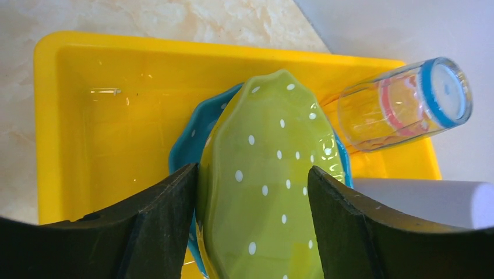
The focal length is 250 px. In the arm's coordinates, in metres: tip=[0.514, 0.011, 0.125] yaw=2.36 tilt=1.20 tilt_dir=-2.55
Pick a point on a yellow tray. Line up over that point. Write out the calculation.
Yellow tray: at (107, 133)
Going straight down, the gripper lands at: (251, 172)
Error right in the picture: about -0.085 m
Error up in the picture: about 0.039 m
Picture right, in the arm's axes = (cos(yaw), sin(yaw)) = (cos(2.36), sin(2.36)) = (-0.710, 0.704)
Picture up, in the arm's axes = (-sin(yaw), cos(yaw)) = (-0.704, -0.710)
Move = error right * picture right + error up * picture up = -0.085 * (-0.710, 0.704) + 0.039 * (-0.704, -0.710) = (0.033, -0.088) m
Target = tip + move = (0.514, 0.011) + (0.033, -0.088) = (0.547, -0.077) m
Distance to move = sqrt(0.033^2 + (-0.088)^2) = 0.094 m
Lined up before the move (within 0.02 m)? 0.094 >= 0.02, so no
